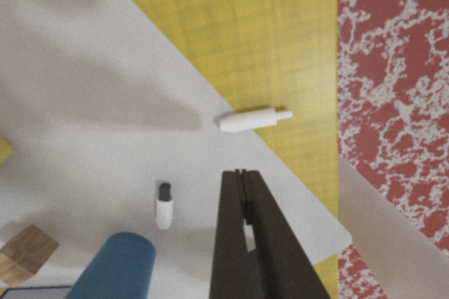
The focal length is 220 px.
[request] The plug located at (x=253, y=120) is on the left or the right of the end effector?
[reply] right
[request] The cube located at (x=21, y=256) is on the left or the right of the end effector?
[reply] left
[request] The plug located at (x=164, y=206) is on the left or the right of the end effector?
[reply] left
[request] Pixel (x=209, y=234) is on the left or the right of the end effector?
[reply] left
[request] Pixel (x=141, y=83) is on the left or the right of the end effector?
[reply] left
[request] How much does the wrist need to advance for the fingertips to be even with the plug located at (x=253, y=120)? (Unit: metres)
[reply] around 0.046 metres
